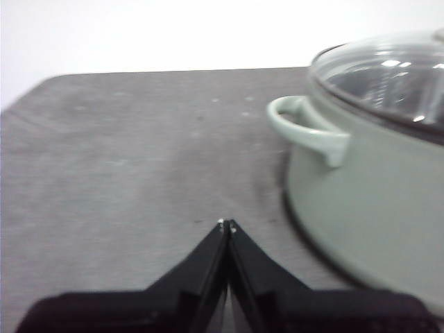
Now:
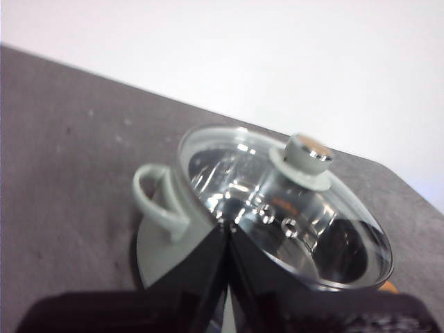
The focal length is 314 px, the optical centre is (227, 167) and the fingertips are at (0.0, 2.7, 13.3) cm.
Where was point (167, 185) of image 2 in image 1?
[309, 109]
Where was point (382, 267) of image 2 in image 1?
out of view
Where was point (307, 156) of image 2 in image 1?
out of view
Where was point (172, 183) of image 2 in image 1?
[314, 106]
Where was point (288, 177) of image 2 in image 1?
out of view
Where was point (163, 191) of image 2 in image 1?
[306, 116]
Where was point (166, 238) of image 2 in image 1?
[322, 163]
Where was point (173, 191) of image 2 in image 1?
[317, 112]
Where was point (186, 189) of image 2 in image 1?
[334, 99]
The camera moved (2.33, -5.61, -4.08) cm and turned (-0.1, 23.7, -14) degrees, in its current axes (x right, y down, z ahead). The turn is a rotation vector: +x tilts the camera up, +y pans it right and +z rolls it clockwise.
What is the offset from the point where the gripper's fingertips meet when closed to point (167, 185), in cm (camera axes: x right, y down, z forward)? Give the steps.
In image 1: (309, 109)
Lens distortion: small
Without the rotation = (309, 109) rotated by (0.1, -23.7, 14) degrees = (190, 115)
Parallax in y = 115 - 185 = -70 px
Pixels from centre = 115 - 167 = -52 px
Depth = (focal length × move down - pixels from centre × move ahead) / parallax = (314 × (-5.61) - (-52) × (-4.08)) / (-70) = (-1761.54 - 212.16) / (-70) = -1973.7 / (-70) = 28.2 cm
Right of the camera = (x - centre x) × depth / focal length = (167 - 227) × 28.2 / 314 = -5.4 cm
Down from the camera = (y - centre y) × depth / focal length = (185 - 167) × 28.2 / 314 = 1.6 cm
Offset = (right, down, depth) - fingertips = (-5.4, 1.6, 28.2) - (0.0, 2.7, 13.3) = (-5.4, -1.1, 14.9) cm
Would closing now pinch that exact spot? no
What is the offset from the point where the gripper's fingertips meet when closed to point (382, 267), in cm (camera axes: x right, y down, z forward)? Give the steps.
In image 1: out of view, so can't triangulate
Estimated depth ≈ 29.8 cm
Right of the camera = (x - centre x) × depth / focal length = (382 - 227) × 29.8 / 314 = 14.7 cm
Down from the camera = (y - centre y) × depth / focal length = (267 - 167) × 29.8 / 314 = 9.5 cm
Offset = (right, down, depth) - fingertips = (14.7, 9.5, 29.8) - (0.0, 2.7, 13.3) = (14.7, 6.8, 16.5) cm
Would closing now pinch that exact spot? no
